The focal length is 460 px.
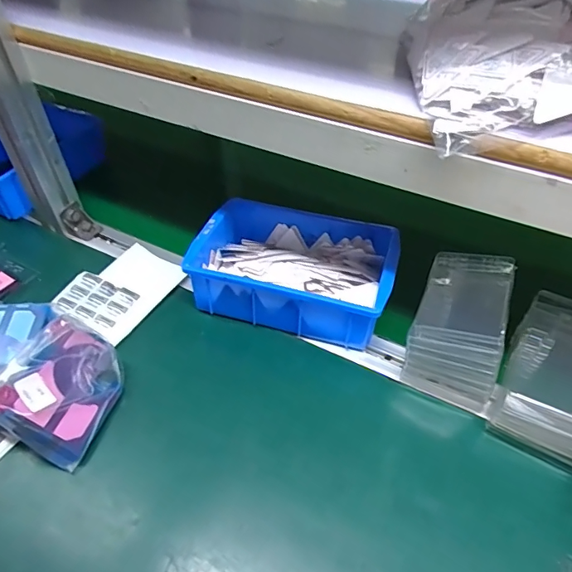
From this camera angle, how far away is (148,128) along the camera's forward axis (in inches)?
29.21

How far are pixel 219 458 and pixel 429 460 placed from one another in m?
0.172

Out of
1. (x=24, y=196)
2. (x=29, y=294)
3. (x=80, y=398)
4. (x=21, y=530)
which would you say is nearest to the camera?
(x=21, y=530)

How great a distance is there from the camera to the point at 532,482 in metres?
0.370

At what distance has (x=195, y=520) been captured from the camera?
34.6cm

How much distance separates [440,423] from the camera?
1.323ft

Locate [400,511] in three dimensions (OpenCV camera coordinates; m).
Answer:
(0.087, 0.170, 0.349)

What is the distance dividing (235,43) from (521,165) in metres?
0.547

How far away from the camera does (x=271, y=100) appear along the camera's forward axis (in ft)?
1.159

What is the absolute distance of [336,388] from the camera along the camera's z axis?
430 mm

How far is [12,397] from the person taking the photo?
0.354 meters

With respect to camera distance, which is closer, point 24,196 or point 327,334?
point 327,334

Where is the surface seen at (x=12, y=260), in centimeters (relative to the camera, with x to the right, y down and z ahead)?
(-30.5, -2.8, 51.7)

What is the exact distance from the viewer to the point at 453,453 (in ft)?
1.254

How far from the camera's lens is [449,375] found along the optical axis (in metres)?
0.404

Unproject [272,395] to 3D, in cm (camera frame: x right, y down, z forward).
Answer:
(-1.2, 10.0, 42.3)

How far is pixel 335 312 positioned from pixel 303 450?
12.3 centimetres

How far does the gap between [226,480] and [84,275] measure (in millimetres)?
281

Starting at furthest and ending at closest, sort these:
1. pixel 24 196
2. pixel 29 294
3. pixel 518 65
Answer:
1. pixel 24 196
2. pixel 29 294
3. pixel 518 65

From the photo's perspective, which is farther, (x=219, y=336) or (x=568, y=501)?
(x=219, y=336)

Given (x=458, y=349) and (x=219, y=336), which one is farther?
(x=219, y=336)

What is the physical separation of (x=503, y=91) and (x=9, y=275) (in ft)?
1.652

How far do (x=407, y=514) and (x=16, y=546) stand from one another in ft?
0.931
